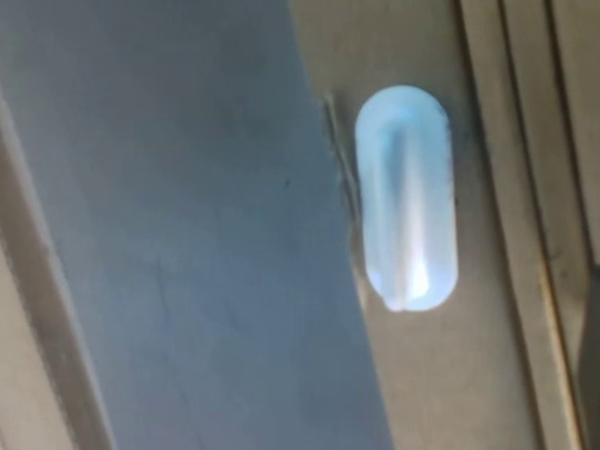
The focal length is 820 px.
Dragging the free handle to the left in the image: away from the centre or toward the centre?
toward the centre
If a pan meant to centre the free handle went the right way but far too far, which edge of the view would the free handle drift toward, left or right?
left
